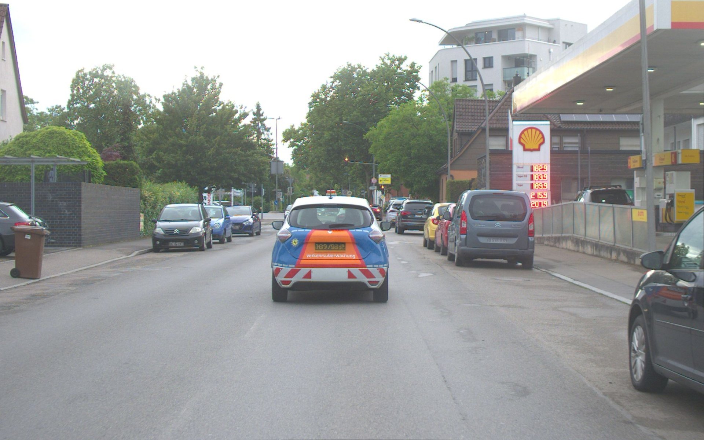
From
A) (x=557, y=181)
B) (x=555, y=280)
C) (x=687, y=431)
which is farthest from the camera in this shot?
(x=557, y=181)

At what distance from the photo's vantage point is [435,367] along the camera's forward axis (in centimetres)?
1146

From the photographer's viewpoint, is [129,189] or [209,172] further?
[209,172]

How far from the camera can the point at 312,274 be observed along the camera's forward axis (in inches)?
683

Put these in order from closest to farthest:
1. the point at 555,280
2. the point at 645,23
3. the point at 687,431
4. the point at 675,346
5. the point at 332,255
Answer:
1. the point at 687,431
2. the point at 675,346
3. the point at 332,255
4. the point at 555,280
5. the point at 645,23

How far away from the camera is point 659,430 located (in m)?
8.47

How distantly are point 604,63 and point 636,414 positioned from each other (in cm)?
2585

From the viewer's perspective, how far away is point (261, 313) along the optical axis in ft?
55.2

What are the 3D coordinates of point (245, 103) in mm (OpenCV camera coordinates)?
(-5919, -6317, 71689)

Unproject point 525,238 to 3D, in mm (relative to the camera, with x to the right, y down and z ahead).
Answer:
(3959, 517, 28183)

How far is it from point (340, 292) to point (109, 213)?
2451 centimetres

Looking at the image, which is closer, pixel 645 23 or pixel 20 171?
pixel 645 23

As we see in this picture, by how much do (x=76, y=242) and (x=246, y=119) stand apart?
3400cm

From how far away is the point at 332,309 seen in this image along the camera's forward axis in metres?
17.4

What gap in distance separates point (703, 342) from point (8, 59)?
176 feet

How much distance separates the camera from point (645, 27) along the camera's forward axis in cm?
2904

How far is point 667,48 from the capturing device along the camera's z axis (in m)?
31.6

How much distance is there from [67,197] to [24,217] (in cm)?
709

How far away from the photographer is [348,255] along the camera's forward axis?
1738cm

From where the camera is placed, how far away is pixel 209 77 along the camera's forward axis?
73.9 meters

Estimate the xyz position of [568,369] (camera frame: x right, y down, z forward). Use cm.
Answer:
(200, 140, 1149)

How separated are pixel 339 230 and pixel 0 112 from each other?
4258 centimetres

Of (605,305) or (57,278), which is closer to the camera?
(605,305)
